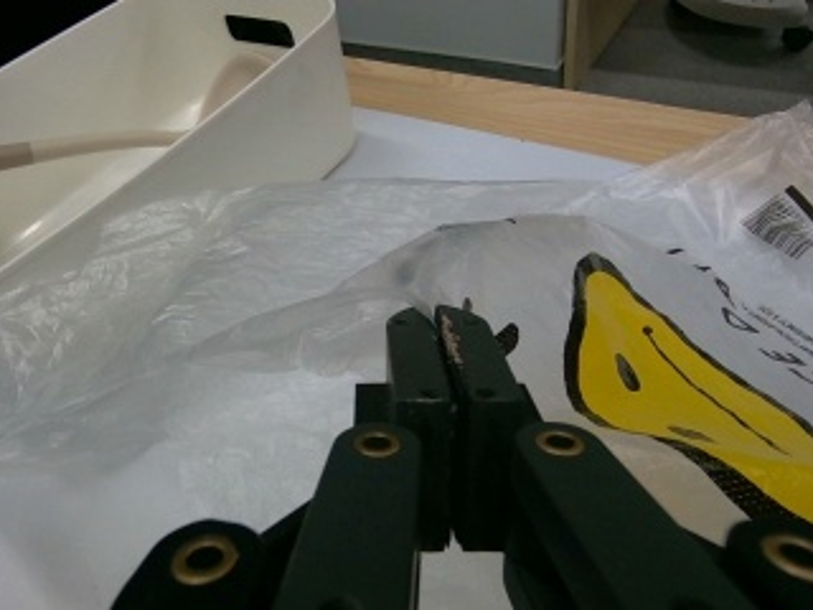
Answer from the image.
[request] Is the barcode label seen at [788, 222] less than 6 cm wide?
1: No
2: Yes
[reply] 2
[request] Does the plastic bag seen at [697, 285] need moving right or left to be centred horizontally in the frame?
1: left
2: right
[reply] 1
